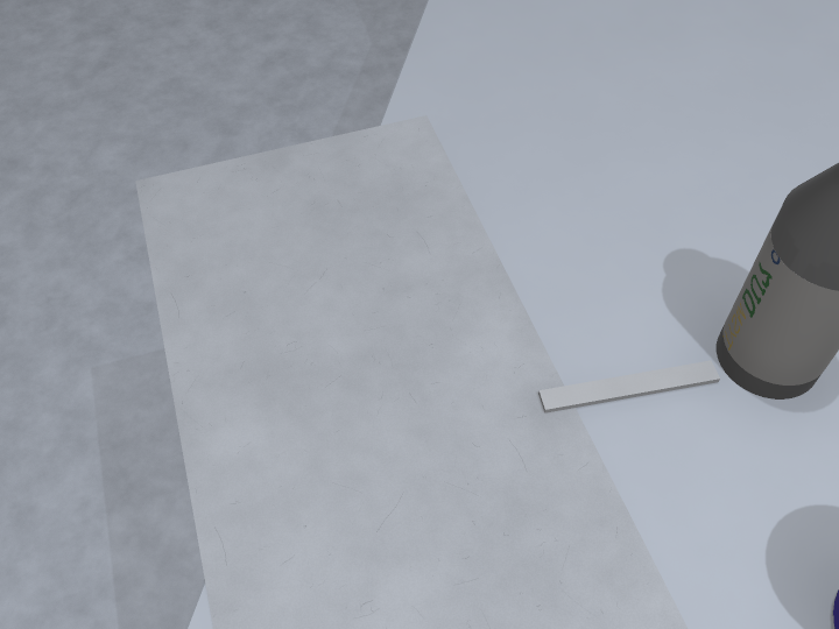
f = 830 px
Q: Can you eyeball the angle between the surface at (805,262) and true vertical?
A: ~0 degrees
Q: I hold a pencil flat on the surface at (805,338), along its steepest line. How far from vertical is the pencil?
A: ~0 degrees
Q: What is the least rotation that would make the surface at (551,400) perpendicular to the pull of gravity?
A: ~0 degrees
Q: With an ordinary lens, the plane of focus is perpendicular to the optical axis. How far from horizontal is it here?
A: ~37 degrees
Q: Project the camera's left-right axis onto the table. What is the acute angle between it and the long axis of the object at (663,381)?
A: ~11 degrees
